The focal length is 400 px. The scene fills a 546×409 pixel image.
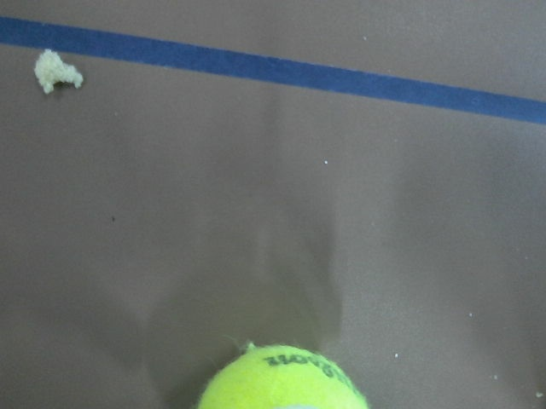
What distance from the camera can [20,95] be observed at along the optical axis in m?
0.149

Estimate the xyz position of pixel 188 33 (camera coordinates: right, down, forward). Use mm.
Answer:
(-33, -67, 154)

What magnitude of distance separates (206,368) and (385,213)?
0.340 feet

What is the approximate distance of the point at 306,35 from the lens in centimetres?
16.0

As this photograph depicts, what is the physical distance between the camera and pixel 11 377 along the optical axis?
162 millimetres

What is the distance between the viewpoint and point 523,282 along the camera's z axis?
0.189 meters

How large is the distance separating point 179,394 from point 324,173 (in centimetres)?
11.5

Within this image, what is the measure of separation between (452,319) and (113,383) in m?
0.155

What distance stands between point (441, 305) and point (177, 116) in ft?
0.475

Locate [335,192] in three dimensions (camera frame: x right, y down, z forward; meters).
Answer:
(0.027, -0.006, 0.170)

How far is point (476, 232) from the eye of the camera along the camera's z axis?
18.2cm

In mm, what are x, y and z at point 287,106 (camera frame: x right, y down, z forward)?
(6, -41, 163)

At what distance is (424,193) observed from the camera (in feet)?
0.577

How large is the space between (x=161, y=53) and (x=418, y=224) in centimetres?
13.0

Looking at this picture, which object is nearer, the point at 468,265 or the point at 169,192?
the point at 169,192

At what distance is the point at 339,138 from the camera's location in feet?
0.548

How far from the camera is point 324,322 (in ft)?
0.583

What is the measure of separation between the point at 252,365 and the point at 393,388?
8.2 centimetres

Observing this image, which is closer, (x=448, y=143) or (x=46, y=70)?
(x=46, y=70)

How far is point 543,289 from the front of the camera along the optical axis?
0.191m

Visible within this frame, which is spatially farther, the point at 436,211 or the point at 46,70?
the point at 436,211
